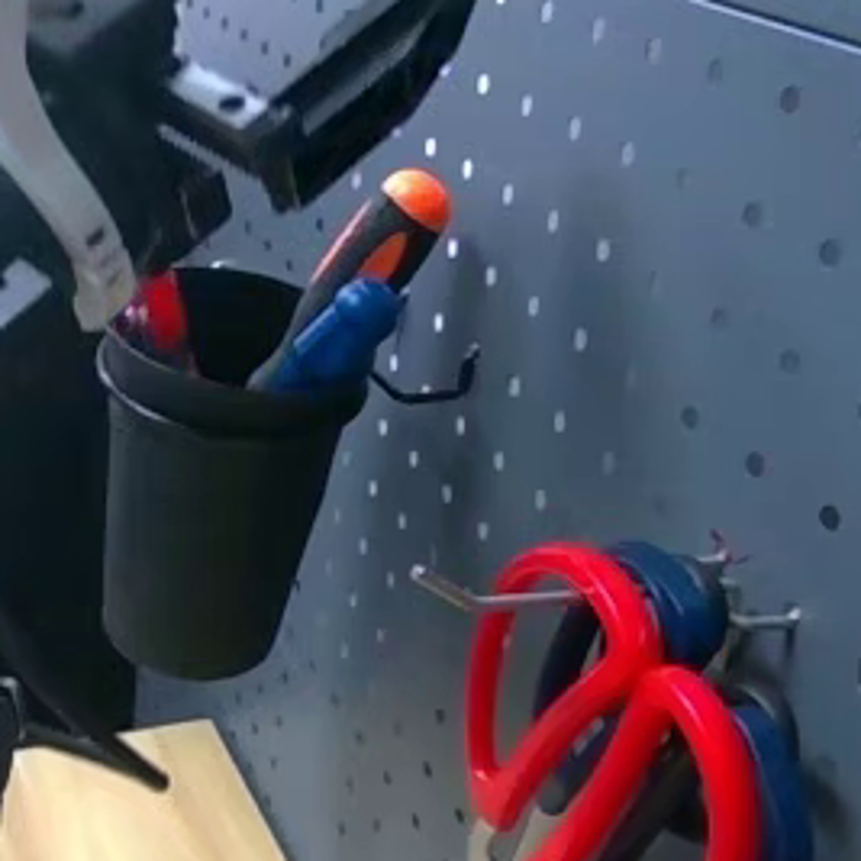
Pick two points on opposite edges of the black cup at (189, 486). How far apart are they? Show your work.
Physical span ≈ 12.9 cm
Edges: (126, 656), (268, 278)
Span in pixels = √((268 - 126)² + (656 - 278)²) = 404 px
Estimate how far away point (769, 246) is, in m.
0.261
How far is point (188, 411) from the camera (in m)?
0.353
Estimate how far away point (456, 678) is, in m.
0.406
